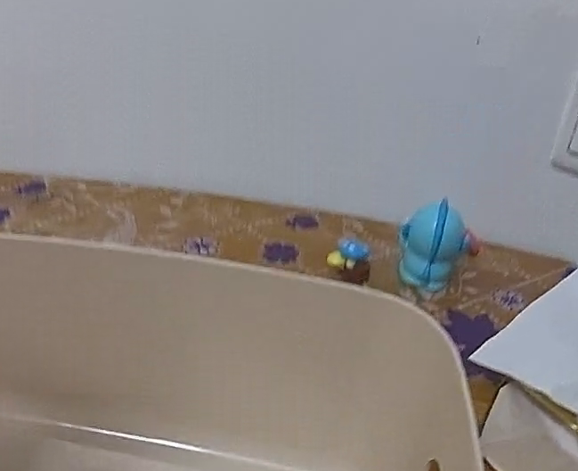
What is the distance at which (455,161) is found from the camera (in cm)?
56.4

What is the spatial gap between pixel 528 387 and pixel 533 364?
0.77 inches

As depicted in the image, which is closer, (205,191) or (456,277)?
(456,277)

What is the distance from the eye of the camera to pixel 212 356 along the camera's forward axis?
320mm

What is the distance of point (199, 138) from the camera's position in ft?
1.904

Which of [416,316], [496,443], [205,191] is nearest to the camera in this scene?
[416,316]

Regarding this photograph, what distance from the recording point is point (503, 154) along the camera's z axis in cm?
55.4

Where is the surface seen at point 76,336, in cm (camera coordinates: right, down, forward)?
(-10.8, 4.9, 32.3)

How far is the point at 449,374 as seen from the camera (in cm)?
25.9

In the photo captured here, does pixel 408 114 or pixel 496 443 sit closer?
pixel 496 443

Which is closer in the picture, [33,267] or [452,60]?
[33,267]

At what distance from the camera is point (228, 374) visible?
1.059 ft

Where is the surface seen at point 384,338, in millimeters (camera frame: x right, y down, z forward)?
(43, 46, 295)

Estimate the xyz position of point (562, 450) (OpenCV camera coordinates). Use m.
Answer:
(0.148, 0.109, 0.320)

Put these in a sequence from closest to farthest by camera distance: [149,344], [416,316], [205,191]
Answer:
1. [416,316]
2. [149,344]
3. [205,191]

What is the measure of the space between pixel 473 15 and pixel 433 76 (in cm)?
6.2

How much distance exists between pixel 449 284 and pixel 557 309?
0.444 ft

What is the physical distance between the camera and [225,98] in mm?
559

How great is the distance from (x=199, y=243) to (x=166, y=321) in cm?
22.1

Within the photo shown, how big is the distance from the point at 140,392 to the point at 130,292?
62mm

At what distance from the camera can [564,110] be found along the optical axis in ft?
1.730

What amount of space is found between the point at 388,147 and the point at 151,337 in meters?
0.317

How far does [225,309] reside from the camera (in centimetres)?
30.6
